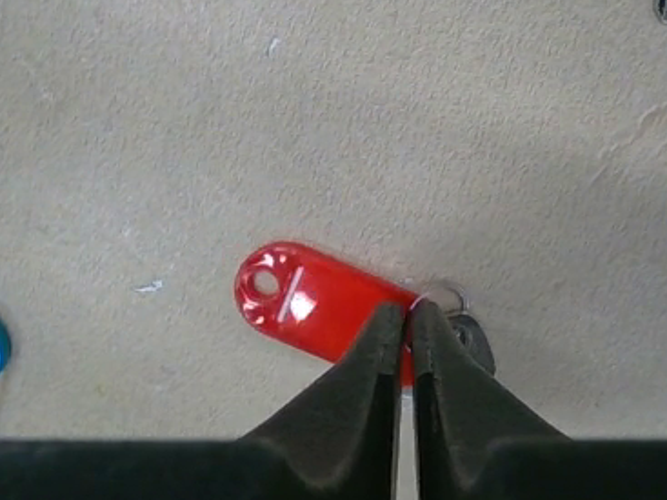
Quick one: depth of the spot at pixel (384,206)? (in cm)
That's 15 centimeters.
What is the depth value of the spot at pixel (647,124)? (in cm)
14 centimeters or so.
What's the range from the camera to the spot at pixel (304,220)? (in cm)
The spot at pixel (304,220) sits about 15 centimeters away.
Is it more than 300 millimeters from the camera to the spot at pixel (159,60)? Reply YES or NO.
NO
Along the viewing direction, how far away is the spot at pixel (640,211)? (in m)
The spot at pixel (640,211) sits about 0.14 meters away.
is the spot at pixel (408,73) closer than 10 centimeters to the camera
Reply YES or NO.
NO
